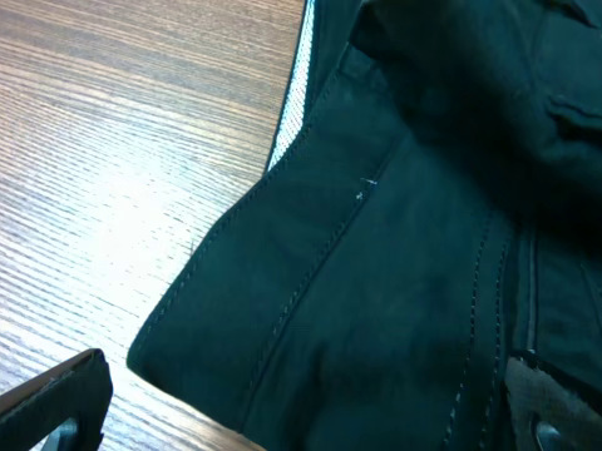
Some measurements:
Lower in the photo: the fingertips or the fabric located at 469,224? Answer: The fingertips
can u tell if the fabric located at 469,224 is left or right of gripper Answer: Right
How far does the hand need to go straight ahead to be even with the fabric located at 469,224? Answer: 8.0 centimetres
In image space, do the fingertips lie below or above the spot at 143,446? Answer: Above
